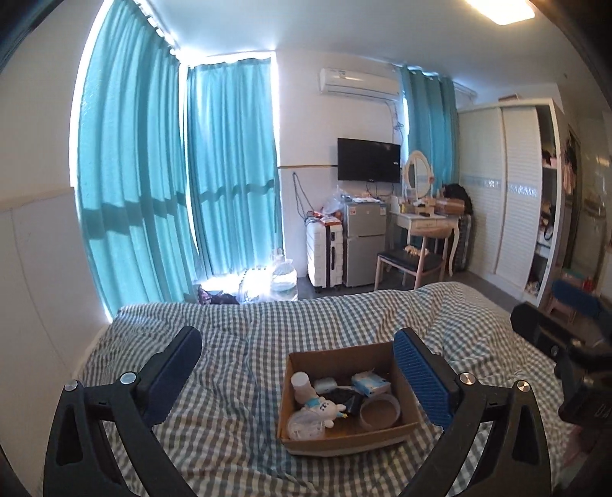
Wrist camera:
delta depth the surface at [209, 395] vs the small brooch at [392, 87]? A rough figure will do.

No small brooch in view.

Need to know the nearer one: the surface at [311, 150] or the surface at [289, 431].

The surface at [289, 431].

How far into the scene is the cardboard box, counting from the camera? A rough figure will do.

Approximately 0.27 meters.

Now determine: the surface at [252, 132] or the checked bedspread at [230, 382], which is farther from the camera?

The surface at [252, 132].

